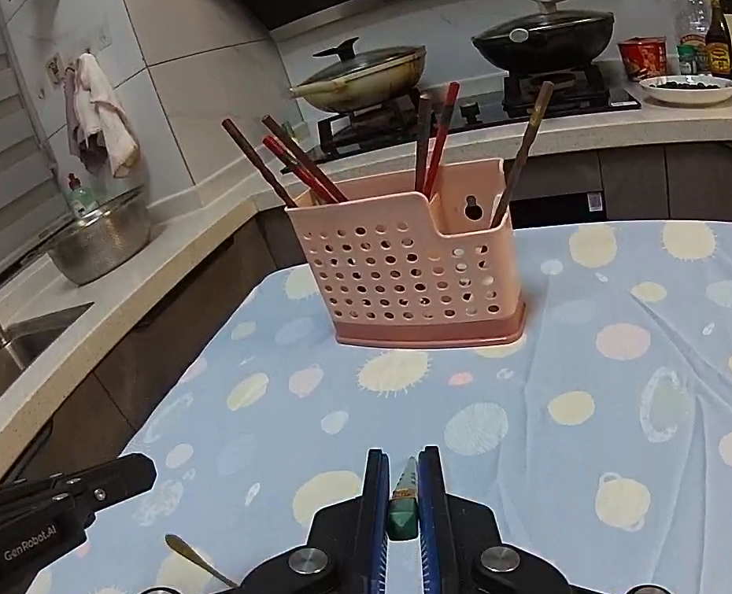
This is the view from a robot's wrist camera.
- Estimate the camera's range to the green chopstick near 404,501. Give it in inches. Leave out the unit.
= 4
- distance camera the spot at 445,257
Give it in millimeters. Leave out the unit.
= 381
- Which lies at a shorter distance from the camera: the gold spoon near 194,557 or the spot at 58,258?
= gold spoon near 194,557
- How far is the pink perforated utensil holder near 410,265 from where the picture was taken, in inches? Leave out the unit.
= 16
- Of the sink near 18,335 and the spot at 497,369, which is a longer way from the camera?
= sink near 18,335
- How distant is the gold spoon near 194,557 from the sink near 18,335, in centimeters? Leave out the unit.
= 85
